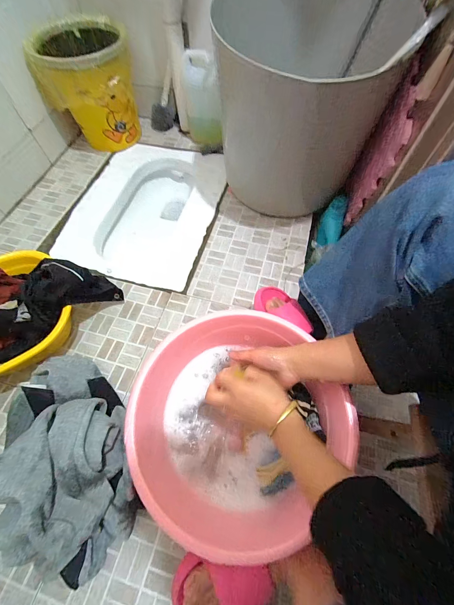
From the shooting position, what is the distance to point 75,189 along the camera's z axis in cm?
76.9

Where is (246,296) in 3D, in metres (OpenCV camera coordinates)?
(0.048, -0.016, 0.631)

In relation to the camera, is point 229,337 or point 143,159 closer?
point 229,337

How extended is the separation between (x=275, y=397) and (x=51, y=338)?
41.5 centimetres

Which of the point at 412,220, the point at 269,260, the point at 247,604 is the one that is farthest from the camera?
the point at 269,260

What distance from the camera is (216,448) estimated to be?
473mm

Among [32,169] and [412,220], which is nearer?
[412,220]

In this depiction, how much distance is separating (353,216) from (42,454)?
76.4 cm

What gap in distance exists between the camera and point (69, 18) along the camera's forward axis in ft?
2.259

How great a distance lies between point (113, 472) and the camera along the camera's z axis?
395 mm

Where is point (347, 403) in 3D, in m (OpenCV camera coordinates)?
(0.185, 0.155, 0.397)

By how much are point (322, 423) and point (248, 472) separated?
15.3 cm

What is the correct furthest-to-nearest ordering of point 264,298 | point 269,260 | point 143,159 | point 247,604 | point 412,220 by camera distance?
1. point 143,159
2. point 269,260
3. point 264,298
4. point 247,604
5. point 412,220

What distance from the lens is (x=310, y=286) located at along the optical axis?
0.479 meters

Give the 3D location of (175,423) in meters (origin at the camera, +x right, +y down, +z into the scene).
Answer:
(-0.096, 0.226, 0.482)

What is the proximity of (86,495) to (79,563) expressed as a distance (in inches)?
4.92

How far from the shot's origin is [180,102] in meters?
0.794

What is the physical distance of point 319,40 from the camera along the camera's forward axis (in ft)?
2.071

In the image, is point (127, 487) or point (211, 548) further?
point (127, 487)

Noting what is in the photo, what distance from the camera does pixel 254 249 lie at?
0.695 metres

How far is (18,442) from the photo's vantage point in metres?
0.349

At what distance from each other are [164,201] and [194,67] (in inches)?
15.44

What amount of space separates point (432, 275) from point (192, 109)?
828 mm
